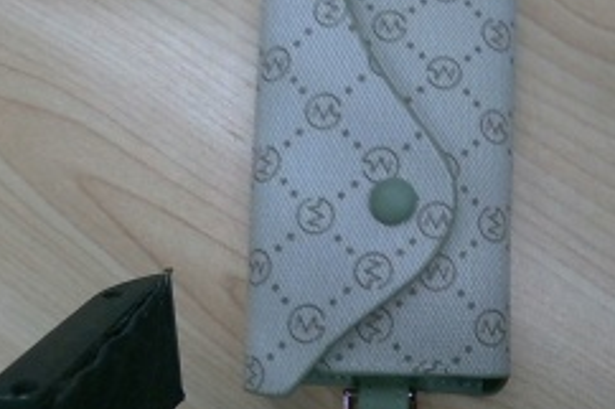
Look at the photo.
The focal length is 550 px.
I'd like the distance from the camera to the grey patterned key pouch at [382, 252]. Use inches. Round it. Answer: 5 inches
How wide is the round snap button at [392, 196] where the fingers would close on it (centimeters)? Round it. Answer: 1 centimeter
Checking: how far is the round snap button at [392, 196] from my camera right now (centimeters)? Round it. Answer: 12 centimeters
